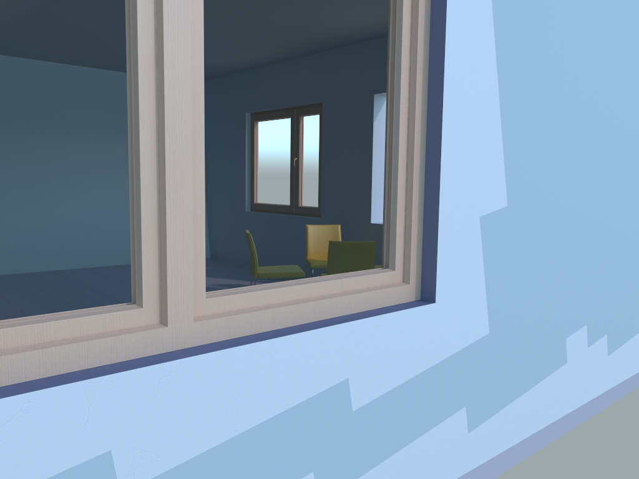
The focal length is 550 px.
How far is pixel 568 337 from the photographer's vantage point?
267cm

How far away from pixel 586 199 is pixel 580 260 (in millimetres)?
296

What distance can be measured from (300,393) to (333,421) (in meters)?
0.18

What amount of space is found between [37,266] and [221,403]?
19.8 feet

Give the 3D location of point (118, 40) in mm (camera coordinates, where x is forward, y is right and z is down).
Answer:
(5549, -2018, -1999)

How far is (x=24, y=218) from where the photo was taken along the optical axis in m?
6.43

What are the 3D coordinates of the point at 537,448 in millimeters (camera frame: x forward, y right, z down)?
(2560, 1009, 966)

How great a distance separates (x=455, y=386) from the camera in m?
2.07

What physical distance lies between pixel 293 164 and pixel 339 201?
2.87 feet

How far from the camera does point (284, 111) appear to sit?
6569 mm

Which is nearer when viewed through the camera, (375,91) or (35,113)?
(375,91)

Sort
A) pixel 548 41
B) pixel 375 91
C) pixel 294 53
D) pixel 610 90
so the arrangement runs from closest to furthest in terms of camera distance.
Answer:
pixel 548 41 < pixel 610 90 < pixel 375 91 < pixel 294 53

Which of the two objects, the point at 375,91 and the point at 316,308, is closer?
the point at 316,308

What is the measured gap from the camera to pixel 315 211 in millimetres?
6254

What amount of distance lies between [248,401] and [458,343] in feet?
3.06

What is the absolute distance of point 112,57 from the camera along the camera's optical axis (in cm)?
637

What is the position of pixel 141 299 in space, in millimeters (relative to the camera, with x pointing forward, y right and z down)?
(1319, -425, 142)

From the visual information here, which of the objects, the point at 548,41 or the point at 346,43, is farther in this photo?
the point at 346,43

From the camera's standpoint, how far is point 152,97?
1.29 m

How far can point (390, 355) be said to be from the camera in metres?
1.80

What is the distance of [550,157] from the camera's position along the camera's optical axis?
7.85ft

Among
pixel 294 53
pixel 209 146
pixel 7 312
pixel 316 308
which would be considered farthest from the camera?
pixel 209 146

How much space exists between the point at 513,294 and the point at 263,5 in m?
3.20
